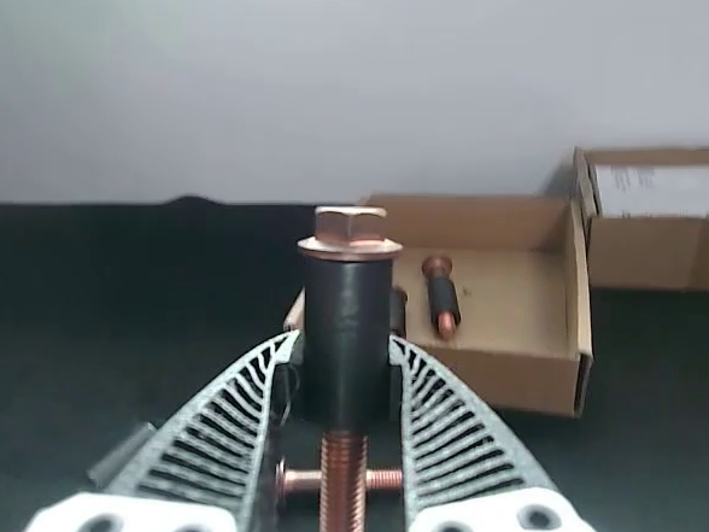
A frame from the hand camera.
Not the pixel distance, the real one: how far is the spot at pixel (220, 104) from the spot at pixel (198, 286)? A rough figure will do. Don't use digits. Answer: Seven inches.
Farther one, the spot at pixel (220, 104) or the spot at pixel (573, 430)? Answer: The spot at pixel (220, 104).
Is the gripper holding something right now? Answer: Yes, it is.
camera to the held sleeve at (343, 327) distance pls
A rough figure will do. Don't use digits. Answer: Five inches.
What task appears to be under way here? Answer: It looks like bolts with sleeves are being picked up and handled, perhaps to be put together or sorted into a box.
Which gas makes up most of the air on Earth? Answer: Nitrogen makes up most of the air on Earth.
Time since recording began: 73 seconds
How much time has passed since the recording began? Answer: 73 seconds have passed since the recording began.
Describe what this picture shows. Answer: A gripper with two ribbed fingers holds a copper-coloured bolt with a black sleeve above a dark surface, with cardboard boxes and similar parts behind it.
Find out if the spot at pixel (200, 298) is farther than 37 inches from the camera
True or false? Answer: False.
